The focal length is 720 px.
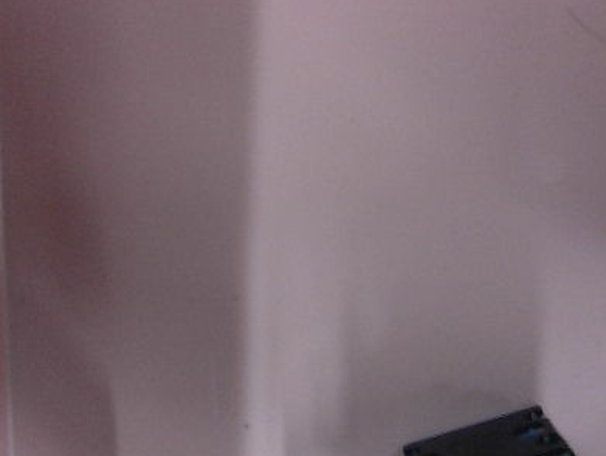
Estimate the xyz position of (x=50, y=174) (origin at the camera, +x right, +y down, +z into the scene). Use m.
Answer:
(-0.056, -0.012, 0.164)

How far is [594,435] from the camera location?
154 millimetres

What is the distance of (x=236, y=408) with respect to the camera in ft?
0.54

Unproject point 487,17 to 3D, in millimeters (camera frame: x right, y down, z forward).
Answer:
(38, -43, 150)

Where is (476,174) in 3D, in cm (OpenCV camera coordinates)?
(3.7, -1.1, 15.3)

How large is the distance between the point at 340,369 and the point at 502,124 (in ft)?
0.21

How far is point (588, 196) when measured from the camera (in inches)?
5.90

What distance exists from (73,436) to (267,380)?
4.9cm

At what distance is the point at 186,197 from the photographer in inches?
6.32

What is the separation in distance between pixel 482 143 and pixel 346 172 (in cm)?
3.0

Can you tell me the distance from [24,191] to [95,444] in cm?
6.0

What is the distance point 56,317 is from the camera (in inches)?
6.57

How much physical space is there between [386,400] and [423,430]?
0.01 metres

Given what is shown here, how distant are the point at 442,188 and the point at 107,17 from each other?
3.17 inches

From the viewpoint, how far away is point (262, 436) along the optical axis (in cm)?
16.3

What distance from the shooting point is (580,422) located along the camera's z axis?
0.15 m

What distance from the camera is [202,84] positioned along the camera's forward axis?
158 millimetres

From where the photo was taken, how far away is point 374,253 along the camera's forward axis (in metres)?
0.16
